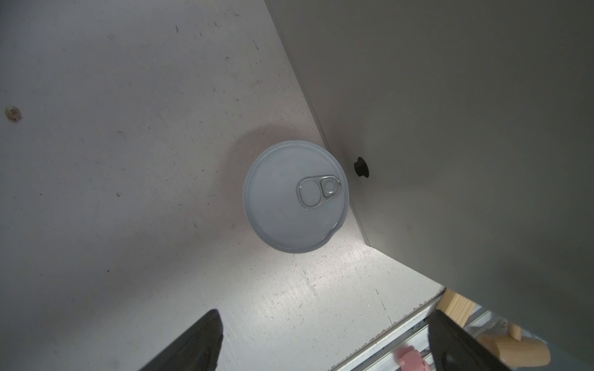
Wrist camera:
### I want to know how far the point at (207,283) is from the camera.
Judging by eye, the point at (207,283) is 19.3cm from the camera.

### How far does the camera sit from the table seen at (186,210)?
Judging by eye, the table seen at (186,210) is 19.0cm from the camera.

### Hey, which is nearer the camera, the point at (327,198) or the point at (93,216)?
Between the point at (93,216) and the point at (327,198), the nearer to the camera turns out to be the point at (327,198).

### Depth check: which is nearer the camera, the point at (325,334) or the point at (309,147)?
Checking the point at (325,334) against the point at (309,147), the one with less depth is the point at (309,147).

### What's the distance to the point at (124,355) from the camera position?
In camera coordinates, the point at (124,355) has a depth of 18.2cm.

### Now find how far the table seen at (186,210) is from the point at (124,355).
Measured in 3D, the distance from the point at (124,355) to the table seen at (186,210) is 12.9cm.

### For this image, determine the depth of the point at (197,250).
The point at (197,250) appears at a camera distance of 19.2cm.

